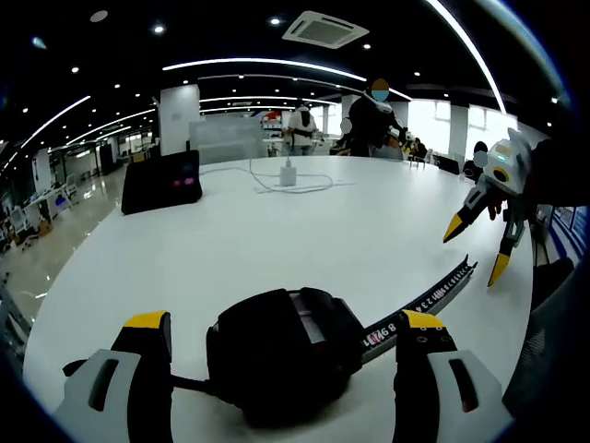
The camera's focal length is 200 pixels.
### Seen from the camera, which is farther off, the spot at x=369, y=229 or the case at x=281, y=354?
spot at x=369, y=229

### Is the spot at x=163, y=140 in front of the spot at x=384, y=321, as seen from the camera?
No

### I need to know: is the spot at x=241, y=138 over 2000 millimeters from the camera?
No

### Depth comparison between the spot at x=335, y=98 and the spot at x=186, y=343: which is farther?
spot at x=335, y=98

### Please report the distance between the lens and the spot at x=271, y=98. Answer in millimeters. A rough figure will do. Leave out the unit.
5125

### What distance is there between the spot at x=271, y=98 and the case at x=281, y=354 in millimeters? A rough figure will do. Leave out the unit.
6444

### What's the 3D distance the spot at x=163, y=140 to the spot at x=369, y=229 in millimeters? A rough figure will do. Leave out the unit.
4792

